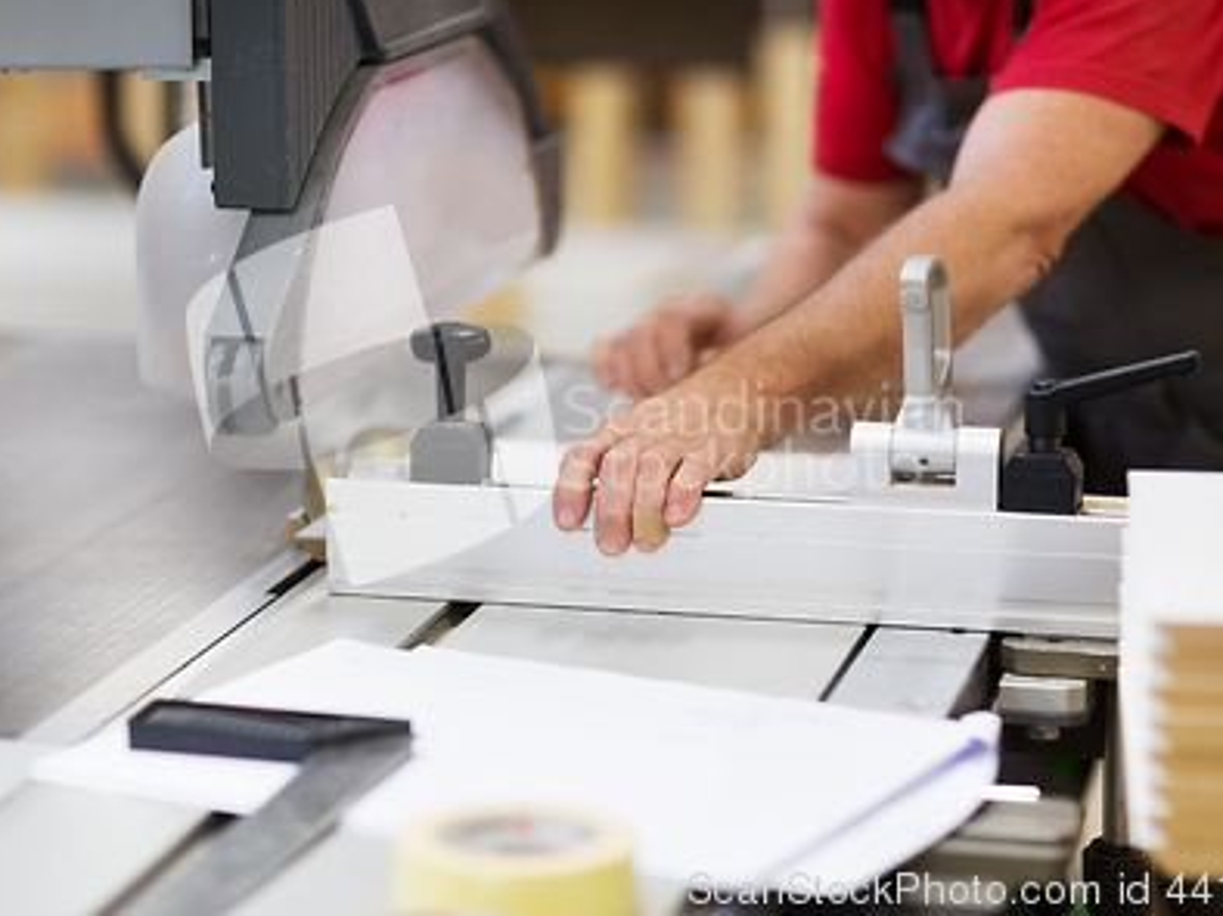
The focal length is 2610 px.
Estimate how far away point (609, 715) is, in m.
1.18
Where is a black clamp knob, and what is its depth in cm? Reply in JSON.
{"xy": [1047, 426], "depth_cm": 130.8}
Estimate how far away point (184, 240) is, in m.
1.34
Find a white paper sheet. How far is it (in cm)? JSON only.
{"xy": [603, 762], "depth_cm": 113.3}
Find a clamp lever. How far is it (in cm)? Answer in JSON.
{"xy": [926, 414], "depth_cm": 131.3}
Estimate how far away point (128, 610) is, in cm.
137.0
